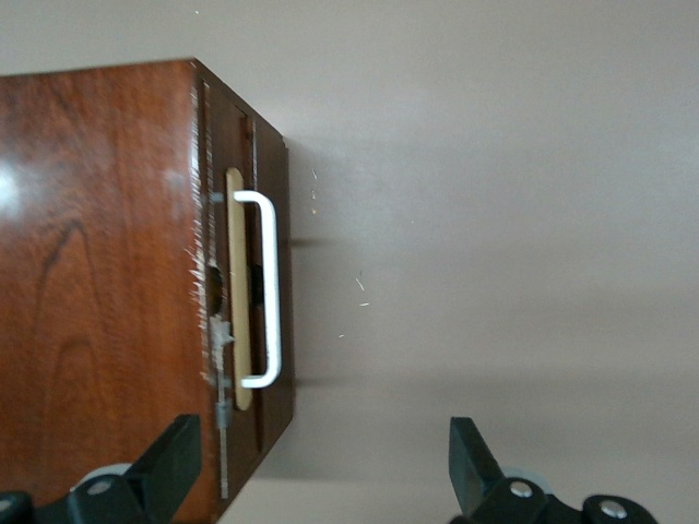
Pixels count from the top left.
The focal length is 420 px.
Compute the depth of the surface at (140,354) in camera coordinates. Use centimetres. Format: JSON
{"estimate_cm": 31.1}
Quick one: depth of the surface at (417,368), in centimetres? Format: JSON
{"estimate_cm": 49.2}
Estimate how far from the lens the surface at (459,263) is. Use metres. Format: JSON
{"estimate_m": 0.482}
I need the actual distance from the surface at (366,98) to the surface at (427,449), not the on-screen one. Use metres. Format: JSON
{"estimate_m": 0.415}
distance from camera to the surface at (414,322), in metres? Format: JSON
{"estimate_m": 0.490}
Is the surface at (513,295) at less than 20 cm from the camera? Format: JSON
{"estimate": false}
